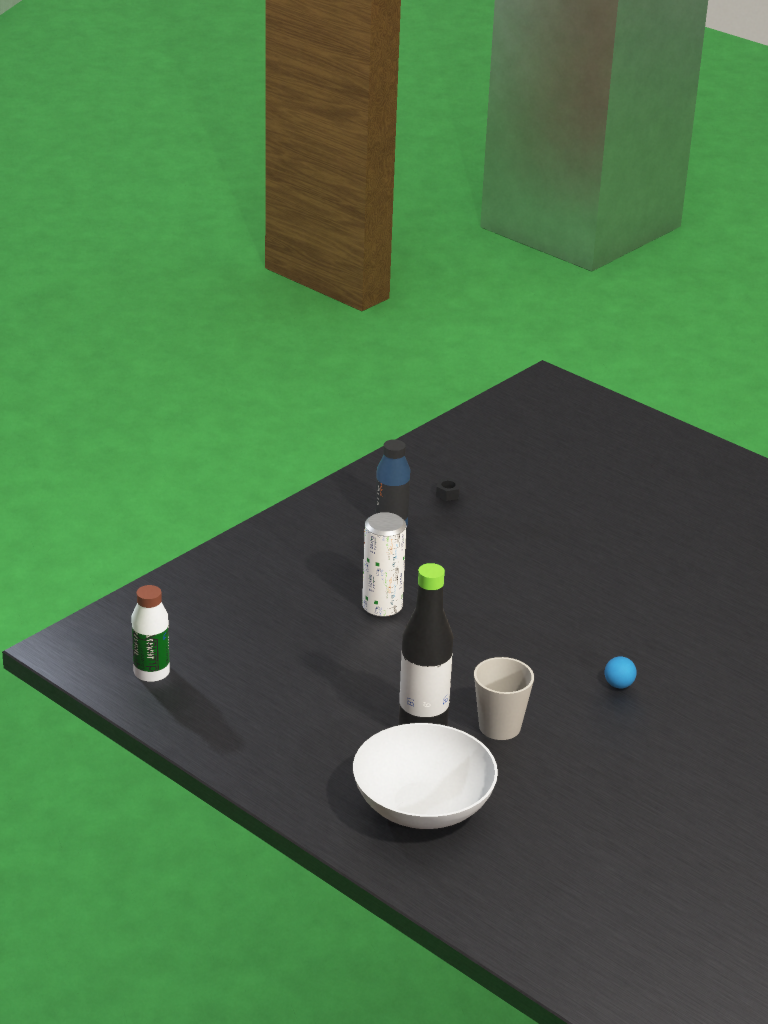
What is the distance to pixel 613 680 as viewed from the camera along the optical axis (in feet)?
8.345

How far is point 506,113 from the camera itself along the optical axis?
5620 millimetres

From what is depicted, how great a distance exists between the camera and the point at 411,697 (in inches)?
95.58

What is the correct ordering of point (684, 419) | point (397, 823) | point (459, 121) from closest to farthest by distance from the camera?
point (397, 823), point (684, 419), point (459, 121)

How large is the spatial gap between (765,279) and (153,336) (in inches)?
66.91

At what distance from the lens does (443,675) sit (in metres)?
2.413

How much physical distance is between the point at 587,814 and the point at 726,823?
16.0 centimetres

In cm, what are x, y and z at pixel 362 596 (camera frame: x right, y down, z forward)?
(-2.8, 11.1, 268.5)

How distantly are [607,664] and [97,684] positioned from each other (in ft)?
2.084

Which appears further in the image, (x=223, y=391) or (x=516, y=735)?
(x=223, y=391)

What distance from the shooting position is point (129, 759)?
150.43 inches

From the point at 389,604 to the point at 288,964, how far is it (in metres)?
0.979

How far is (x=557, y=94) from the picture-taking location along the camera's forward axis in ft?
17.953

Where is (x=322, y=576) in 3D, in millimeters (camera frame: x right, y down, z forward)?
(-83, 87, 2749)

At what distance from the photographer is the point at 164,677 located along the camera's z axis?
2.550m

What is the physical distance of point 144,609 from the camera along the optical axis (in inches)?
98.21

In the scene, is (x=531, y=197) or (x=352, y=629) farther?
(x=531, y=197)
